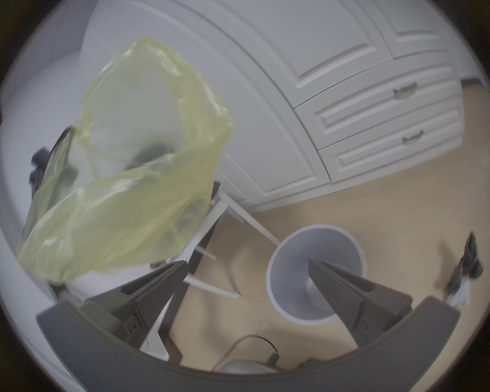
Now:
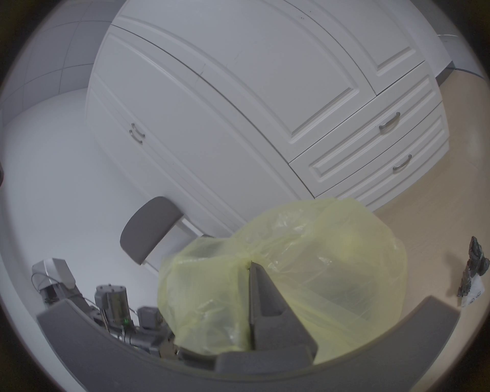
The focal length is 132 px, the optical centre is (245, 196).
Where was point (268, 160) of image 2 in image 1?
[271, 104]
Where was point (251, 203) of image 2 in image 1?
[251, 149]
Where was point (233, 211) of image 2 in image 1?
[231, 158]
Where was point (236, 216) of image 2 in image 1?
[234, 164]
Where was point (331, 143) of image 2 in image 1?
[341, 94]
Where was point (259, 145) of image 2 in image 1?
[263, 86]
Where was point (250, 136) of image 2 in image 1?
[254, 76]
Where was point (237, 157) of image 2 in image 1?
[238, 99]
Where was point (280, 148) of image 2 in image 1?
[285, 91]
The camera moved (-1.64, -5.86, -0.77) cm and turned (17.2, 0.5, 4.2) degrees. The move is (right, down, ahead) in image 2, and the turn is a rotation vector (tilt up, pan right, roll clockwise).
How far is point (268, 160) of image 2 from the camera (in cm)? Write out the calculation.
In image 1: (271, 104)
Lens distortion: too large to triangulate
Estimated depth ≈ 46.1 cm
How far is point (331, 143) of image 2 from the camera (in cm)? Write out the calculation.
In image 1: (341, 94)
Lens distortion: too large to triangulate
Estimated depth ≈ 36.8 cm
